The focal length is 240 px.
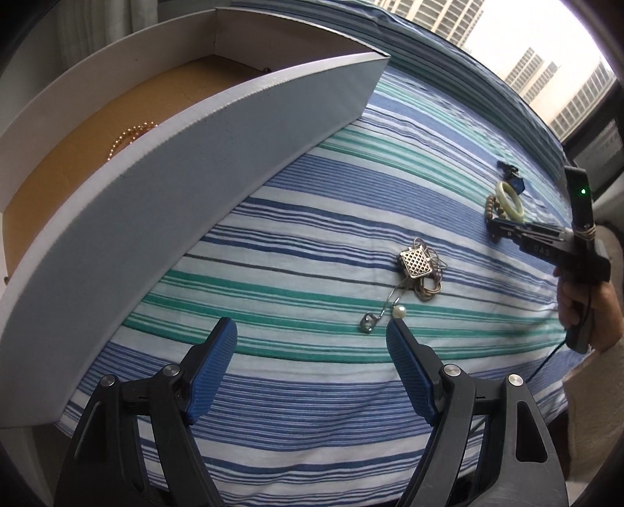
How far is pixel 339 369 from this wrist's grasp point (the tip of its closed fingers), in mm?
54

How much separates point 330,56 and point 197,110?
227 millimetres

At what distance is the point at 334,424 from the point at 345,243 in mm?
140

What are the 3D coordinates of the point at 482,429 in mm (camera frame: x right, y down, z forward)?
(181, 179, 152)

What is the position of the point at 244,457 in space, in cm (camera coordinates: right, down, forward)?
(-4.4, 13.3, 11.6)

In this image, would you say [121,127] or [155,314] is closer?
[155,314]

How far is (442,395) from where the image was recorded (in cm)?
6.3

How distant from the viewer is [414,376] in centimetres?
7.7

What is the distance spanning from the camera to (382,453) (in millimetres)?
134

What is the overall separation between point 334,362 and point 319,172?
0.166 meters

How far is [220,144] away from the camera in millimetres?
115

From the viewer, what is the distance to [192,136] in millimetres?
92

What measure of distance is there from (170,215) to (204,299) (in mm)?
63

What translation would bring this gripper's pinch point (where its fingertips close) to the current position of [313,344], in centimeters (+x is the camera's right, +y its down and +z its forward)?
(0.3, 2.5, 2.8)

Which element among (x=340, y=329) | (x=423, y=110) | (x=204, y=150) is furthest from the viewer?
(x=423, y=110)

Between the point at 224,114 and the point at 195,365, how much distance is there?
0.370 feet

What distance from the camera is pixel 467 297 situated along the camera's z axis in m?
0.206

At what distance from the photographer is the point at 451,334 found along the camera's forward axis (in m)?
0.186

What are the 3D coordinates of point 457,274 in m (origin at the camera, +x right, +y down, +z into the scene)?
(0.151, 0.017, 0.213)

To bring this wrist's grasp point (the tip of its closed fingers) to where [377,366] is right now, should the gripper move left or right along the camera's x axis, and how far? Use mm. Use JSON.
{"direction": "right", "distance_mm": 51}

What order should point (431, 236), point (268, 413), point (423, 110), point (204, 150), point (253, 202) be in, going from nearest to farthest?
point (204, 150)
point (268, 413)
point (253, 202)
point (431, 236)
point (423, 110)

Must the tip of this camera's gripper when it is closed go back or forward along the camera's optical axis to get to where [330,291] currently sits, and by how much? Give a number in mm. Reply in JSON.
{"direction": "forward", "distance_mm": 46}

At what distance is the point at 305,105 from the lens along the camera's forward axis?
0.155 m

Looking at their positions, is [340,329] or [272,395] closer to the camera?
[272,395]

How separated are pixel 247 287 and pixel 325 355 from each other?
0.236ft

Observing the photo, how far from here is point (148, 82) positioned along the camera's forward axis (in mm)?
232

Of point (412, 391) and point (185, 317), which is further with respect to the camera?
point (185, 317)
